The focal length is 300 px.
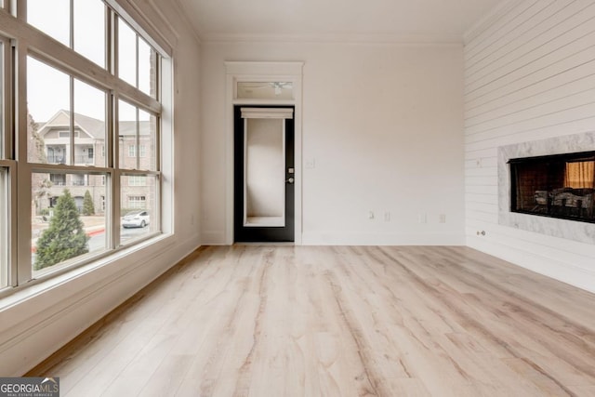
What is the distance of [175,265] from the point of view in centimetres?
311

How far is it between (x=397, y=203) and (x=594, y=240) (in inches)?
81.7

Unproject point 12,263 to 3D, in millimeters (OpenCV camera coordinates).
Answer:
(-1310, 299, 1366)

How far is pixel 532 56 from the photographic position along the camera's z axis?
3.00 metres

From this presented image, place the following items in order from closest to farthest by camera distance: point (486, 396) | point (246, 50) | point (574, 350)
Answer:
1. point (486, 396)
2. point (574, 350)
3. point (246, 50)

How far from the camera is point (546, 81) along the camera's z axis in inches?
112

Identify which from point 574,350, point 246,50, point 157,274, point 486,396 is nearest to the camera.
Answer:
point 486,396

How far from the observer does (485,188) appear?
148 inches

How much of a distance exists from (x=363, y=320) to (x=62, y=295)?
67.0 inches

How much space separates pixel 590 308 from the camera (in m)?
2.08

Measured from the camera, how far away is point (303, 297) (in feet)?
7.37

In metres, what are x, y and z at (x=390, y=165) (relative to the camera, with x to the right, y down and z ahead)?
(1.32, -0.46, 4.19)

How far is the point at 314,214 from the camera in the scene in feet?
13.7

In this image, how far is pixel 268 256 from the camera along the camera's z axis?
3.56 meters

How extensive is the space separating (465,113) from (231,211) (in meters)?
3.57

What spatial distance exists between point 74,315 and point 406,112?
13.8ft

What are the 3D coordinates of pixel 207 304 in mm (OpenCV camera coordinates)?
(-639, 754, 2115)

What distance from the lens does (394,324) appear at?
5.96 ft

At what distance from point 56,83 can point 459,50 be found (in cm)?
466

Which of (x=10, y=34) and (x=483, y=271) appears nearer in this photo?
(x=10, y=34)

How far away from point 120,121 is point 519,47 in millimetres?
3967

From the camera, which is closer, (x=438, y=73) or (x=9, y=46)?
(x=9, y=46)

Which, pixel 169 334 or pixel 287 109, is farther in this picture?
pixel 287 109
